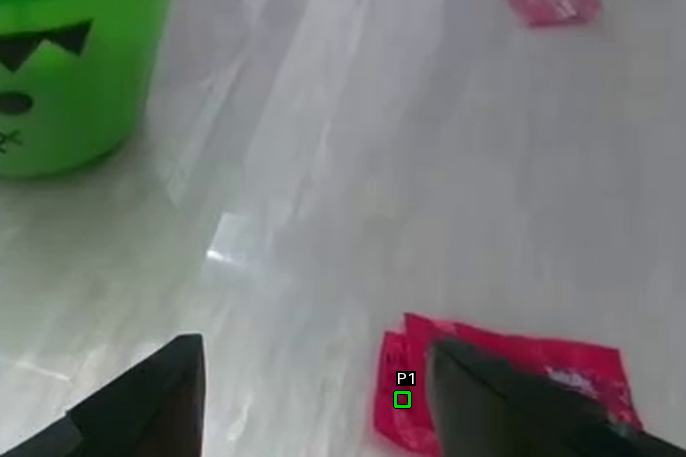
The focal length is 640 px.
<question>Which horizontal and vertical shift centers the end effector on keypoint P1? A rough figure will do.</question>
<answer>Right: 5 centimetres; down: 9 centimetres.</answer>
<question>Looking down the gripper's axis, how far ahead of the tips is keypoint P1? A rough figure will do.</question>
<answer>13 centimetres.</answer>
